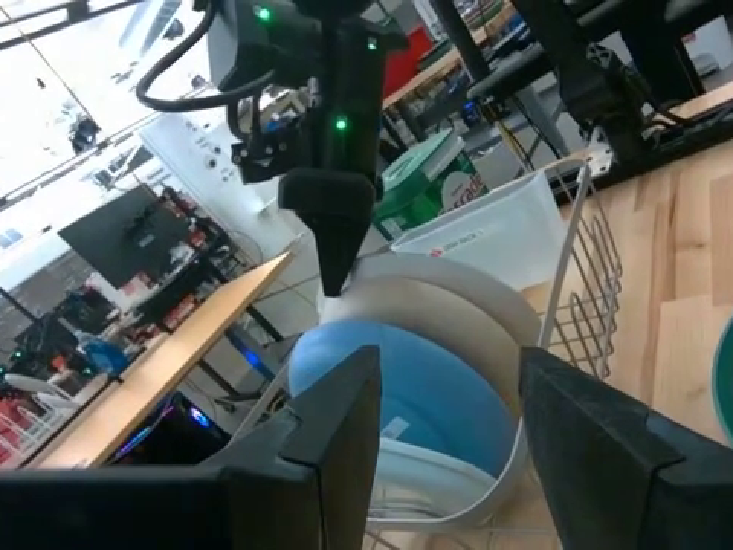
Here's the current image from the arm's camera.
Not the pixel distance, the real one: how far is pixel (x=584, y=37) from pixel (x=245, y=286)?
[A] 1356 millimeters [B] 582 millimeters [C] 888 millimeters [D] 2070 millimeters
[D]
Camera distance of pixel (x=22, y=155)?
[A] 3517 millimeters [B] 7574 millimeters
[A]
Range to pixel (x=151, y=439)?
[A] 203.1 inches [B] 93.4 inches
[B]
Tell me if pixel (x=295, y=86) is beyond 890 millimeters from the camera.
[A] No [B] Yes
[A]
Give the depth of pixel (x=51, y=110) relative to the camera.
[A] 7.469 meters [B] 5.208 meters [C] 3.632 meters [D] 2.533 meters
[C]
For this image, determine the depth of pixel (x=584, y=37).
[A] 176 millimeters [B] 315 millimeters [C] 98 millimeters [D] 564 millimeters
[D]
